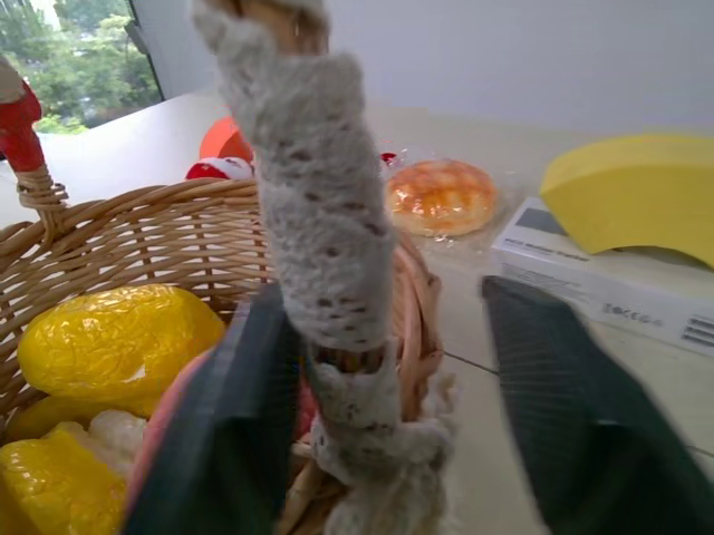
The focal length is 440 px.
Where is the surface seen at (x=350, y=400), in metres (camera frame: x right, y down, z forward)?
(0.000, 0.023, 0.075)

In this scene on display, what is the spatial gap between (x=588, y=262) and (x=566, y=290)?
2.1 centimetres

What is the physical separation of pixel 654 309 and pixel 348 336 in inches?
9.52

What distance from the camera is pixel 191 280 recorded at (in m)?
0.251

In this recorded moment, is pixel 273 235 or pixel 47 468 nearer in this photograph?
pixel 273 235

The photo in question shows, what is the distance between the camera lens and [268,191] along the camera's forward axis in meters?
0.064

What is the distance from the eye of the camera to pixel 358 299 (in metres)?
0.067

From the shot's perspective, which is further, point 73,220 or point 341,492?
point 73,220

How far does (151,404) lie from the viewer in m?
0.186

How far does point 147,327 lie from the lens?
0.616 ft

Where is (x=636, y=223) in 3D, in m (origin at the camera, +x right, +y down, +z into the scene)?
(0.160, -0.025, 0.245)

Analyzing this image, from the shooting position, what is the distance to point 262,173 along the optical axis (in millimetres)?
63

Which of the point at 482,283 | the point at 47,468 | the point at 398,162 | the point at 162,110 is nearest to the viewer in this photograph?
the point at 482,283

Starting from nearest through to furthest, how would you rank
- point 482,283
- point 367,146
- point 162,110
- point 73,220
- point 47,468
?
point 367,146
point 482,283
point 47,468
point 73,220
point 162,110

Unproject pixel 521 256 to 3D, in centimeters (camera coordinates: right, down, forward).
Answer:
(10.7, -0.7, 27.6)

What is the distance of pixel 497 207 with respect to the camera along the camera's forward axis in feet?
1.207

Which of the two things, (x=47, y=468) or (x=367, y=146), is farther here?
(x=47, y=468)

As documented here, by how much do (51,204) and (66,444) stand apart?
107mm

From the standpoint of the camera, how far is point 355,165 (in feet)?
0.204

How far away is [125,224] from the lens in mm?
227

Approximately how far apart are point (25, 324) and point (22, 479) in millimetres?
81

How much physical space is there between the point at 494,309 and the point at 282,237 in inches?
1.85

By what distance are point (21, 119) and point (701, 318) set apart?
338 mm
